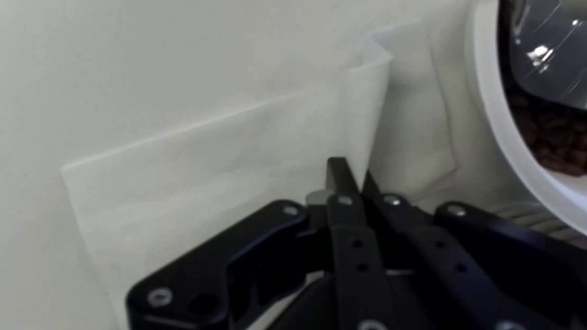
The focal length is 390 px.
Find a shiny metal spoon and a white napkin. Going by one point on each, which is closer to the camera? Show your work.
Shiny metal spoon: pixel (552, 33), depth ~ 14.4 cm
White napkin: pixel (161, 191), depth ~ 17.2 cm
Compare the depths: 14.4 < 17.2
Closer: shiny metal spoon
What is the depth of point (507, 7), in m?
0.129
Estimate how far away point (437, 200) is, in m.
0.186
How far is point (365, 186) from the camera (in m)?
0.141
